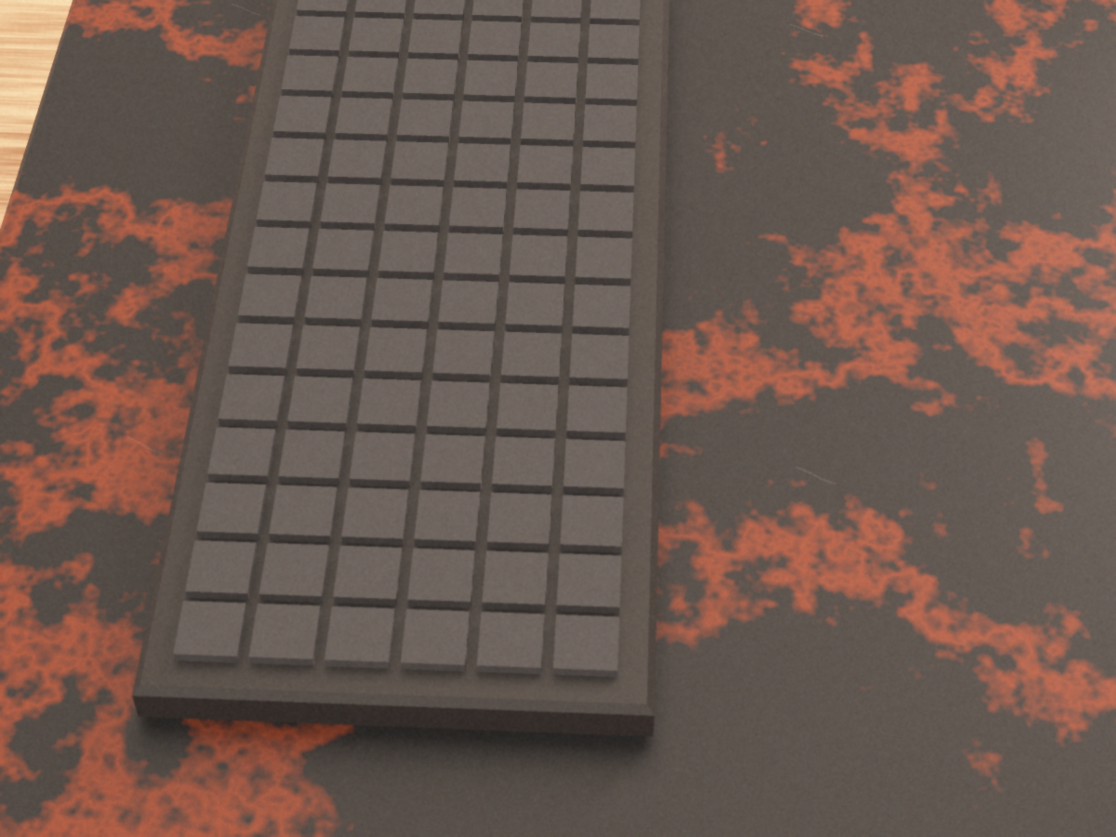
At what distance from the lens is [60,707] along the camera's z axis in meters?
0.540

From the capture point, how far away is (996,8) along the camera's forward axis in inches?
27.99

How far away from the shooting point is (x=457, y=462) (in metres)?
0.568

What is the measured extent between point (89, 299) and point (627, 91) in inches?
6.95

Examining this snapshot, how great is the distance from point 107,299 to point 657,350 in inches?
6.51

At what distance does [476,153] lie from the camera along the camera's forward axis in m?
0.643

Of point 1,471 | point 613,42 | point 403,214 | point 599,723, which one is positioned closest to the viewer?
point 599,723

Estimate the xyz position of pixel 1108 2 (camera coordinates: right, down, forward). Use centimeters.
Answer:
(18.5, -14.0, 71.3)

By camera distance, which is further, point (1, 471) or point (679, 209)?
point (679, 209)

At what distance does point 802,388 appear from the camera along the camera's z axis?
60.6cm

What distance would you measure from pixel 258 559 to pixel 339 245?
11.1 cm

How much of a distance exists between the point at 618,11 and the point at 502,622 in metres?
0.239

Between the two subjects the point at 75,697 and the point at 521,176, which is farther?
the point at 521,176

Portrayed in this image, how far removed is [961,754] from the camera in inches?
20.86

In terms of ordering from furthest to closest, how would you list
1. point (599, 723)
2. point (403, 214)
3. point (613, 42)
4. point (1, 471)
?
point (613, 42) → point (403, 214) → point (1, 471) → point (599, 723)

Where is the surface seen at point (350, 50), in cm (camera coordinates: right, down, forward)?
(-6.6, -11.7, 67.3)

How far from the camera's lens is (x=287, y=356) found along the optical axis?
0.592m

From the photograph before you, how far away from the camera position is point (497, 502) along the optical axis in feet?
1.834

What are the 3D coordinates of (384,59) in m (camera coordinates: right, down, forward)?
(-0.055, -0.114, 0.671)

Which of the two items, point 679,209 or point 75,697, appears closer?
point 75,697

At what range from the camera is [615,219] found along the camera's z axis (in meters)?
0.625

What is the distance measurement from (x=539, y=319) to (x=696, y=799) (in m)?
0.150

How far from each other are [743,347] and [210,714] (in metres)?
0.189
